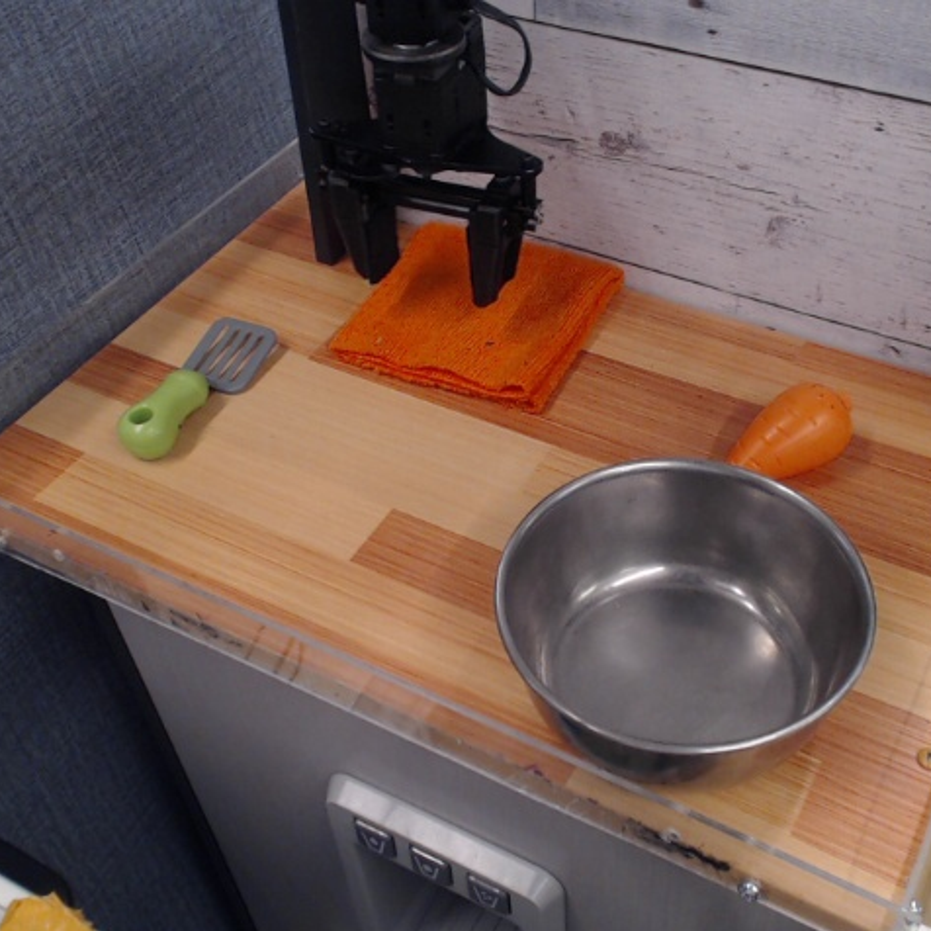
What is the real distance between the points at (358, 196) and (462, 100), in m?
0.06
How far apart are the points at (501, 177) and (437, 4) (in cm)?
7.5
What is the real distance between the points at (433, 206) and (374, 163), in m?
0.04
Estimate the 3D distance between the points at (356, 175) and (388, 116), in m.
0.04
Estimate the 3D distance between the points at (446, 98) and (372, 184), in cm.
5.8
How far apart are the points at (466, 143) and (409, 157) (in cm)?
2.5
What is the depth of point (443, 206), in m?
0.50
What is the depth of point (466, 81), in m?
0.48
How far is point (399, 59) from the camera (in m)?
0.44
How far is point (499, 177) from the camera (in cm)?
48.8
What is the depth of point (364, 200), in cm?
50.7
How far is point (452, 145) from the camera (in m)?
0.48
